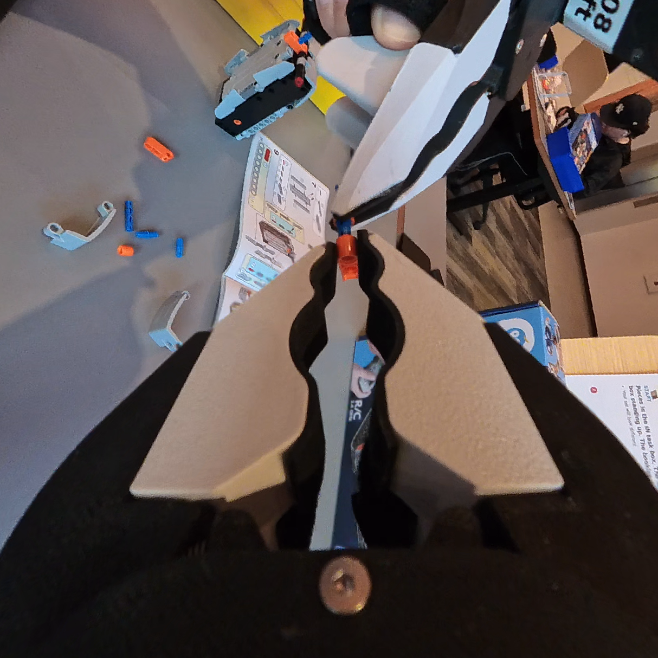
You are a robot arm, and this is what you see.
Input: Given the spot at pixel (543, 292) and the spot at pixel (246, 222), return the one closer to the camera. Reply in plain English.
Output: Pretty sure it's the spot at pixel (246, 222).
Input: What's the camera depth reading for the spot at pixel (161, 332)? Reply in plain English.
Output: It's 329 mm away.
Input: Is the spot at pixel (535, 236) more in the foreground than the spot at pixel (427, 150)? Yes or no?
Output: No
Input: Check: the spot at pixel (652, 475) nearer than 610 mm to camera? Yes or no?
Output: Yes
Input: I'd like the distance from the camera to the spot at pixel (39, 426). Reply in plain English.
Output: Looks like 281 mm.
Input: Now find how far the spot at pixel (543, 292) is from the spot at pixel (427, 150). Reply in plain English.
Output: roughly 4968 mm
